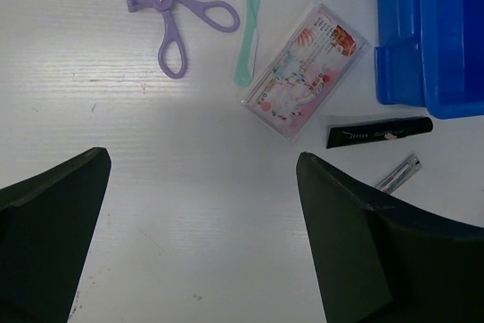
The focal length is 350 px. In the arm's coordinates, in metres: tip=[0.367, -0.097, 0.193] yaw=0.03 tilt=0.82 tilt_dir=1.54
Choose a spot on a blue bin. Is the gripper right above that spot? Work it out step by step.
Blue bin: pixel (451, 57)
Going straight down, the gripper lands at: (196, 123)
Gap right in the picture ≈ 0.243 m
Gap up in the picture ≈ 0.064 m
Picture right, in the arm's axes = (cos(yaw), sin(yaw)) = (cos(0.03), sin(0.03)) = (1.000, 0.030)
Picture up, in the arm's axes = (-sin(yaw), cos(yaw)) = (-0.030, 1.000)
Move = gap right · picture right + gap up · picture up = 0.243 · (1.000, 0.030) + 0.064 · (-0.030, 1.000) = (0.241, 0.071) m
Target = tip + move = (0.367, -0.097) + (0.241, 0.071) = (0.608, -0.026) m
Length of the move = √(0.241² + 0.071²) = 0.251 m
Lined up (within 0.02 m)? 0.251 ≥ 0.02, so no
